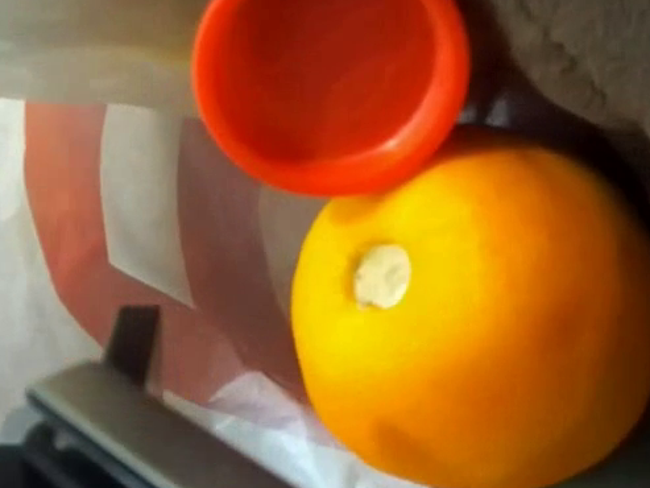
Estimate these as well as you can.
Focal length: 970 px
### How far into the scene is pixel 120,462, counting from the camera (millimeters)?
103 millimeters

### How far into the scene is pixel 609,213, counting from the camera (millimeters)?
182 millimeters

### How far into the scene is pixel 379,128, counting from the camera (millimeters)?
182 millimeters

